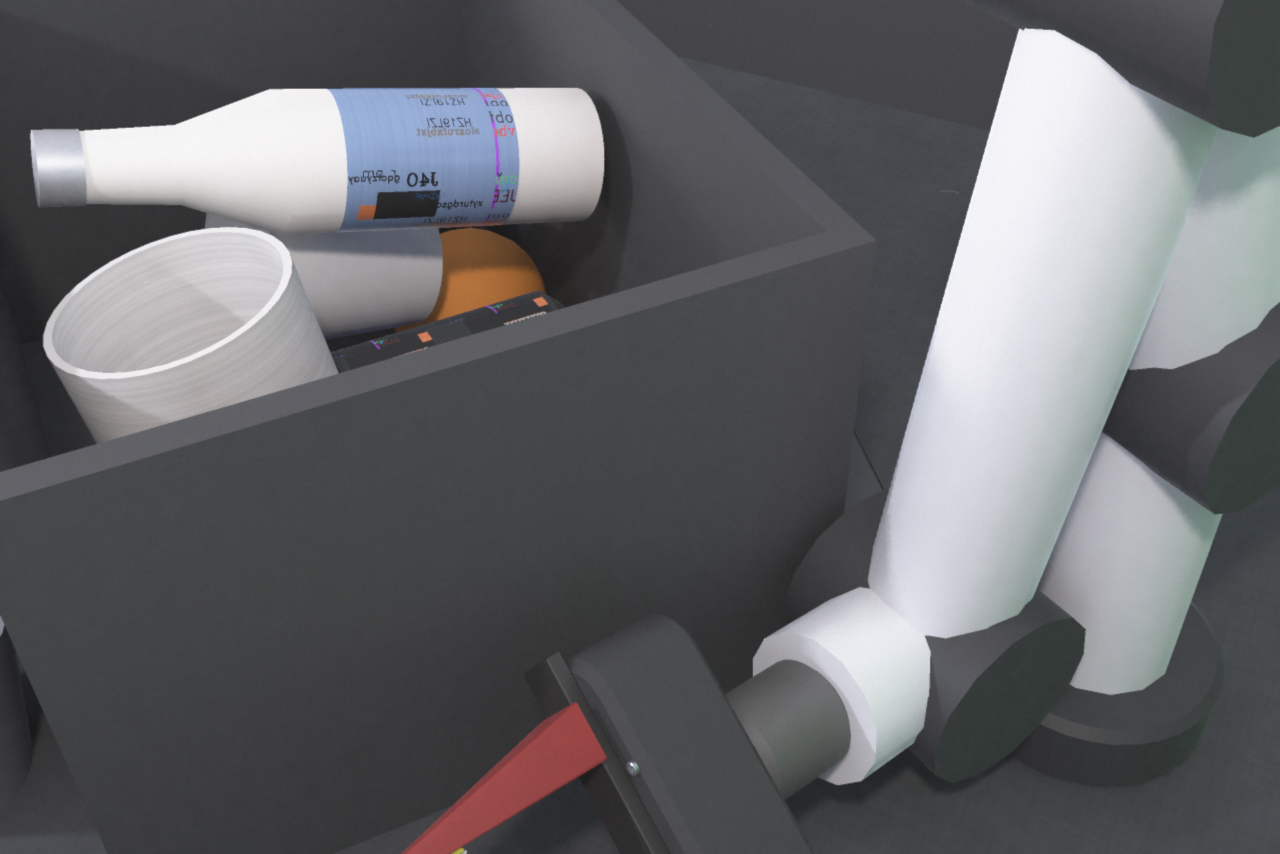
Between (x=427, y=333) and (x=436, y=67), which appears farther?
(x=436, y=67)

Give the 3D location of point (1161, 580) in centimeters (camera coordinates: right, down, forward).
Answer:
(19.3, 5.7, 53.9)

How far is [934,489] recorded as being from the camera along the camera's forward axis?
487 mm

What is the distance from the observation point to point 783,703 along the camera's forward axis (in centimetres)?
50.3

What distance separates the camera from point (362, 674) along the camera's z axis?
1.688ft

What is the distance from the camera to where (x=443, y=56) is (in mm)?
819

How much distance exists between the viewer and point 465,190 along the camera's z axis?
61.8cm

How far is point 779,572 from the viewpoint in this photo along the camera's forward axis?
0.589 meters

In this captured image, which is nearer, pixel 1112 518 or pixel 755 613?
pixel 1112 518

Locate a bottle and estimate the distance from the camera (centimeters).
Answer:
[346,160], 59.1 centimeters

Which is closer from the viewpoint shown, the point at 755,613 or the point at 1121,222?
the point at 1121,222

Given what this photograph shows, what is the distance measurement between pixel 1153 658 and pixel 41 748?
0.456 metres

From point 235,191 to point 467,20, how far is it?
26.6cm

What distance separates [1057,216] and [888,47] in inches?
105.70

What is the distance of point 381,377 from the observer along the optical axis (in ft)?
1.457

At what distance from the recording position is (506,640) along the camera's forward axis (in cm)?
53.9

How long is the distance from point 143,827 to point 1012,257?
1.158ft

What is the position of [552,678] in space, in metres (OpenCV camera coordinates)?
(-0.029, 0.083, 0.479)
